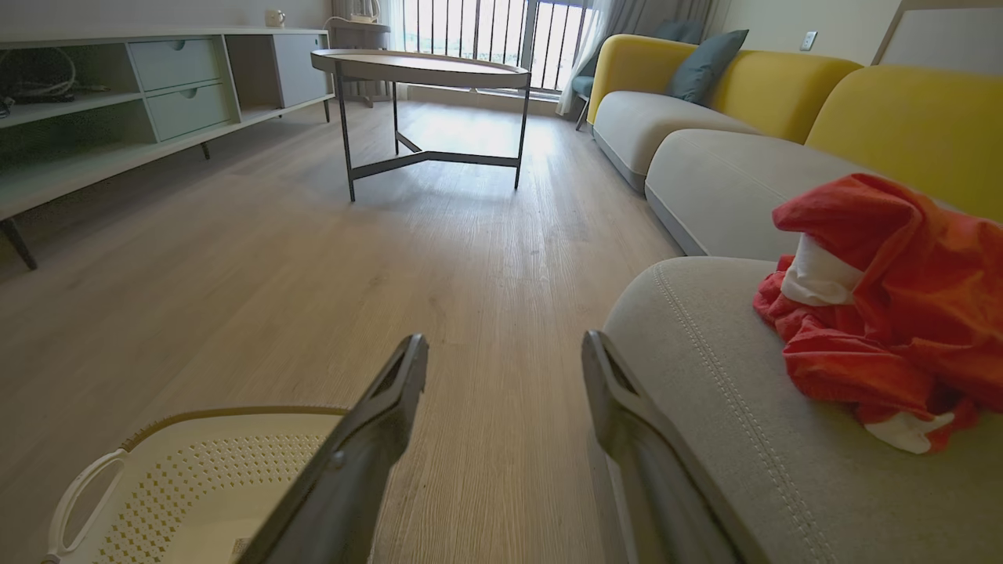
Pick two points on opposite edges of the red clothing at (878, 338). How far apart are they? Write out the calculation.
Actual size ≈ 18.2 cm
Opposite edges: (878, 176), (878, 435)
Apparent size = 435 - 176 = 259 px
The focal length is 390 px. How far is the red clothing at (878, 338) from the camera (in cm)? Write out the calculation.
Depth = focal length * actual size / apparent size = 390 * 18.2 / 259 = 27.4 cm
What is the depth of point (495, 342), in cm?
85.5
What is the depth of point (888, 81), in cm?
121.5
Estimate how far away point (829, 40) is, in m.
1.858
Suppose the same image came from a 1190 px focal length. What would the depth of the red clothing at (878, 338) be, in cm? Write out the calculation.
Depth = focal length * actual size / apparent size = 1190 * 18.2 / 259 = 83.6 cm
